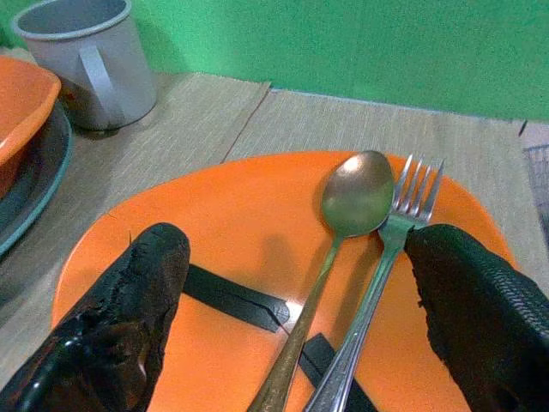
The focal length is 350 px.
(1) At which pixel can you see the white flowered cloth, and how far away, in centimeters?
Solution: This image doesn't seem to have a white flowered cloth in it.
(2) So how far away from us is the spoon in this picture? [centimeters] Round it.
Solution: 21 centimeters
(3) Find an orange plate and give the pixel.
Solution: (214, 232)
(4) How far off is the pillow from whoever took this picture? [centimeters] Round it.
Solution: I can't answer that: there isn't a pillow in the photo.
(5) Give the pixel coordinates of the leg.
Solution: This image doesn't seem to have a leg in it.
